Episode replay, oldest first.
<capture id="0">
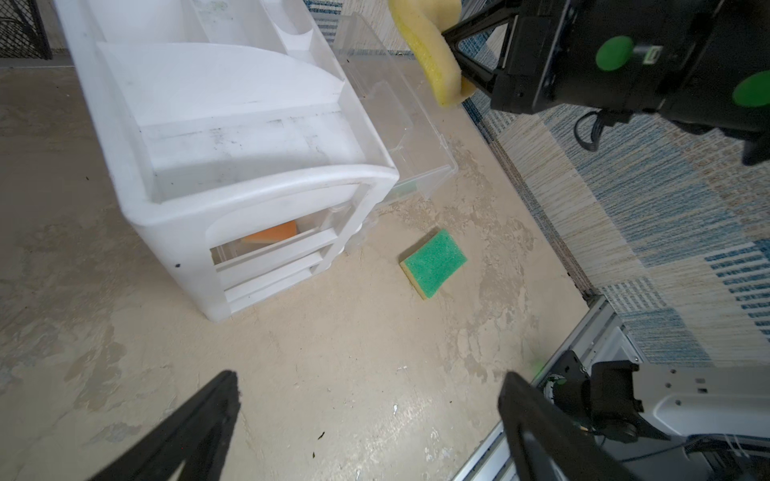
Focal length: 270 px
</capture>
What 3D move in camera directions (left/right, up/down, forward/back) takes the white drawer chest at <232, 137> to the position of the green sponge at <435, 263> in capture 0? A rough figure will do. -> Right by 21 cm, down by 11 cm, forward by 27 cm
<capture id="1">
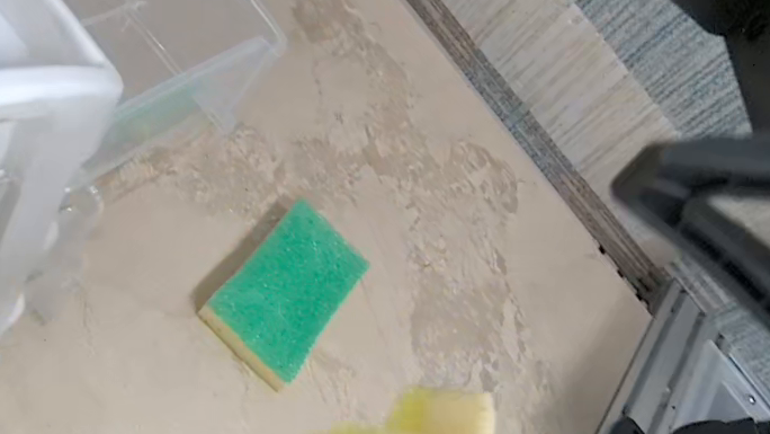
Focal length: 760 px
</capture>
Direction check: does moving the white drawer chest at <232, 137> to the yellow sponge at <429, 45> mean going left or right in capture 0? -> Right
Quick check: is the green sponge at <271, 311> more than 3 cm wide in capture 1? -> Yes
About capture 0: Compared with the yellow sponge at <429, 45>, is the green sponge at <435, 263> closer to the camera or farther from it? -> Farther
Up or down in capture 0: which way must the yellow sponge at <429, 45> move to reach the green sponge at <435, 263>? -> Down
